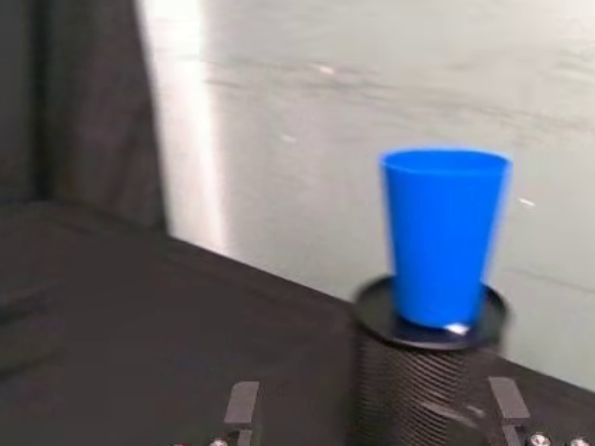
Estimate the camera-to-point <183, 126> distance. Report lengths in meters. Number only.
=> 1.113
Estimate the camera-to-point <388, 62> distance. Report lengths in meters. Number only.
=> 0.731
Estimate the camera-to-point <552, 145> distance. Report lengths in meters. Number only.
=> 0.601
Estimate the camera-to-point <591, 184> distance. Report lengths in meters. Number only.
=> 0.582
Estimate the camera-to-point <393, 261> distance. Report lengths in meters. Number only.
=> 0.281
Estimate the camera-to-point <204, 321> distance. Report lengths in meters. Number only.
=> 0.488
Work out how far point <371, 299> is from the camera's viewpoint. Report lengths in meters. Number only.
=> 0.302
